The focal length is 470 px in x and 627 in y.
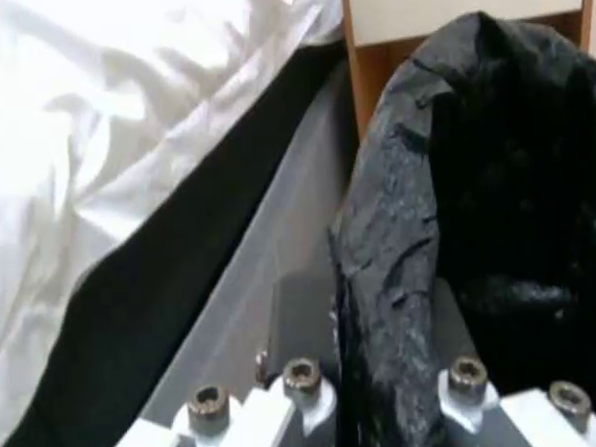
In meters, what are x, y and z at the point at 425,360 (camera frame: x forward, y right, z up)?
(0.096, 0.027, -0.022)

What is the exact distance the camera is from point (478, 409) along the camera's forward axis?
88 millimetres

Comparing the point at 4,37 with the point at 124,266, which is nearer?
the point at 4,37

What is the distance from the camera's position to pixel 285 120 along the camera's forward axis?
33.40 inches

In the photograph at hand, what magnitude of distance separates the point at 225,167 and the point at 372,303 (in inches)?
21.99

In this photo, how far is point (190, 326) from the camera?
56.9cm

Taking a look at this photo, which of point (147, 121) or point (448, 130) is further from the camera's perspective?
point (147, 121)

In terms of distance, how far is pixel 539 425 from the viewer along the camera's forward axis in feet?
0.249

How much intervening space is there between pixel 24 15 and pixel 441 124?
0.290 meters

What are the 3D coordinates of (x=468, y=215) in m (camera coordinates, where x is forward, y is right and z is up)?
(0.179, 0.066, 0.002)

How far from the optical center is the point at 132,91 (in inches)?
15.80

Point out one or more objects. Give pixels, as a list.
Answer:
- trash bin (582, 240)

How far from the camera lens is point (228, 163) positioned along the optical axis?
65.8cm

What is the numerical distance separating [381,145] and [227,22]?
0.434 m

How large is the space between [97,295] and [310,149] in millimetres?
518

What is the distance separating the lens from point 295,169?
0.832 metres

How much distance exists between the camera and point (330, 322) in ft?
0.352

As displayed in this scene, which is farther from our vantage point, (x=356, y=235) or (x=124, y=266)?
(x=124, y=266)
